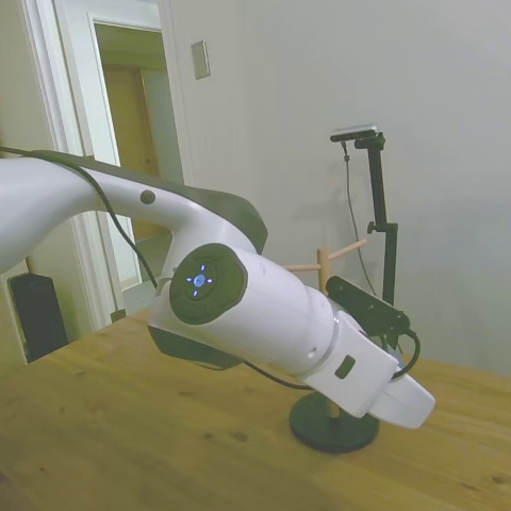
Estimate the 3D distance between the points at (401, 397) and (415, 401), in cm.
1.7
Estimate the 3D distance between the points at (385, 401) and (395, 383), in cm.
1.8
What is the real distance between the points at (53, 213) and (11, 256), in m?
0.050
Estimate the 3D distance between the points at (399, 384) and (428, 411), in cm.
5.1
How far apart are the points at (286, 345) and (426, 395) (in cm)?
14.3
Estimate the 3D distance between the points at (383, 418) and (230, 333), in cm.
16.6
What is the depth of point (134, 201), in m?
0.405
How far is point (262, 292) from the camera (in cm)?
31.5
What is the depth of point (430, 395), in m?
0.375
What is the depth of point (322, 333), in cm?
36.2
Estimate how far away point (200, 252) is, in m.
0.334
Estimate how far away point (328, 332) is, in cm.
36.6
